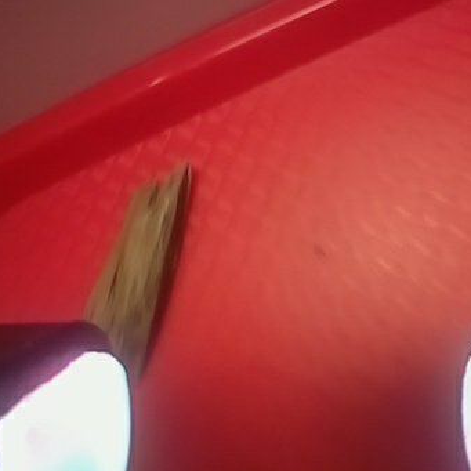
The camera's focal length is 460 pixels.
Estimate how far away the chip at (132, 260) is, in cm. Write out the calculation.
Real size ≈ 2.5 cm
Edge pixels: (110, 253), (173, 274)
Size in the image = √((173 - 110)² + (274 - 253)²) = 66 px
Depth = focal length × real size / size in the image = 460 × 2.5 / 66 = 17.4 cm
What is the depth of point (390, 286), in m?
0.148
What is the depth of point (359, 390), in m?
0.141
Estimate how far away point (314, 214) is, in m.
0.159
